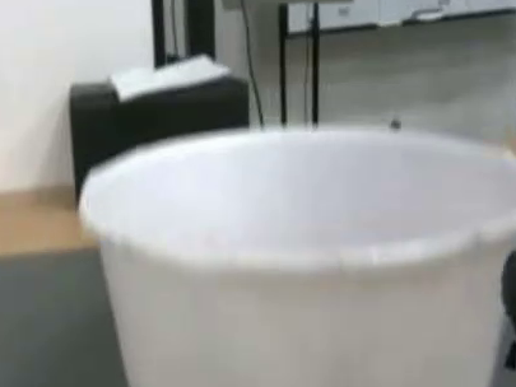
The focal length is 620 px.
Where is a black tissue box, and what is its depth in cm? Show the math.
Pixel: (110, 125)
Edge pixels: (71, 142), (234, 129)
Apparent size = sqrt((234 - 71)^2 + (142 - 129)^2) = 164 px
Physical size: about 18.3 cm
Distance from the camera = focal length * physical size / apparent size = 620 * 18.3 / 164 = 69.2 cm
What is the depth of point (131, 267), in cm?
26.3
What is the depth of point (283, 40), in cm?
285.6
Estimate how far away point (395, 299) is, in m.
0.249
